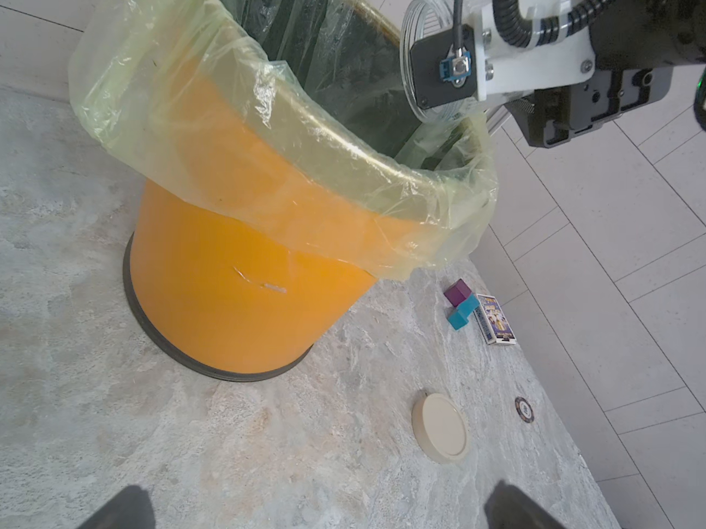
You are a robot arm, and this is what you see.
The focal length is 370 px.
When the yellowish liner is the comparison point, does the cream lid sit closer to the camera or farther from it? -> farther
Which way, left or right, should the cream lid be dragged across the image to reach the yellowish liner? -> left
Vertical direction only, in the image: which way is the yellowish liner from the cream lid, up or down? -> up
